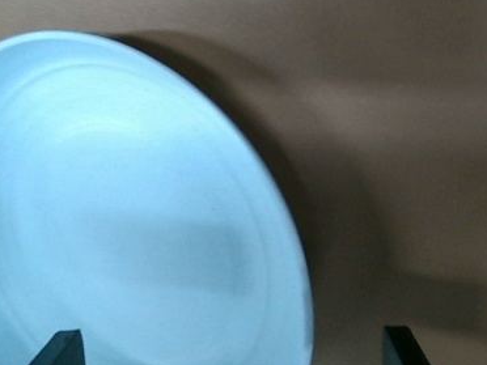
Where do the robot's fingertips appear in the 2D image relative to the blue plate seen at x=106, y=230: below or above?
Below

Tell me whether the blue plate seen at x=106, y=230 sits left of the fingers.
Yes

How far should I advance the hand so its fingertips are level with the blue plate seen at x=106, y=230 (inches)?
About 2.9 inches

